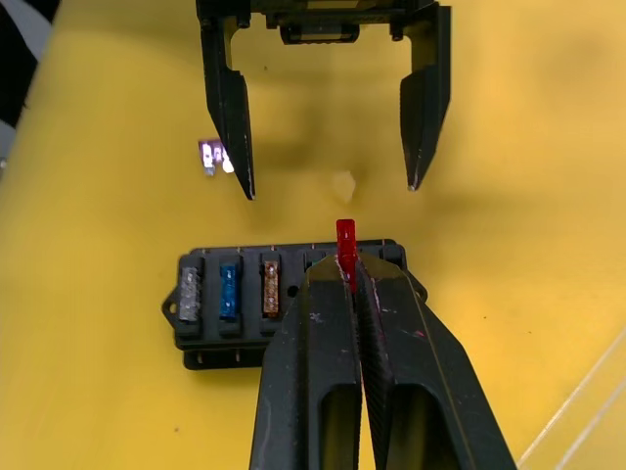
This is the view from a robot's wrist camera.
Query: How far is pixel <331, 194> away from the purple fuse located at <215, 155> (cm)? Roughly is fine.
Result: 6 centimeters
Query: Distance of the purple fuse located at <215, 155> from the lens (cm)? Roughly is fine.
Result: 19 centimeters
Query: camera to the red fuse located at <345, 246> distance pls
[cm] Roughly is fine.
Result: 9 centimeters
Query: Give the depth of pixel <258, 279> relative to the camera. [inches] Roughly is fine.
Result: 6 inches
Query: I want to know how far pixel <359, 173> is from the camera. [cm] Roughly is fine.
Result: 20 centimeters
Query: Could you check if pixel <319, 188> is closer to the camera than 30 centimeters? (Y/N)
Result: Y
